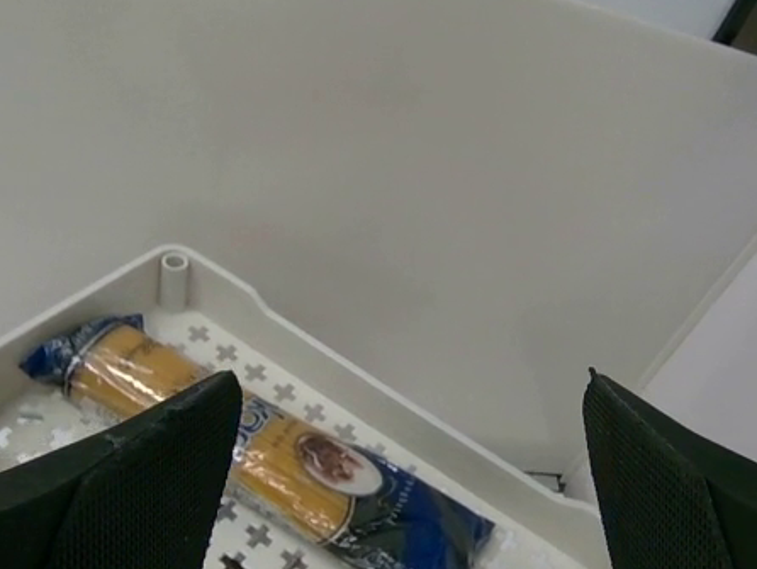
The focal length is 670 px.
does the packet located at (336,493) fall within 9.7 centimetres of gripper tips
nope
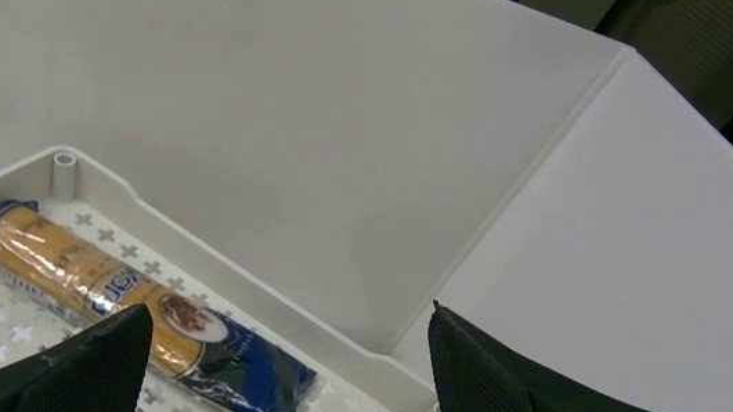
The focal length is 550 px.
does the packet located at (201,349) fall within 17 centimetres of gripper tips
nope
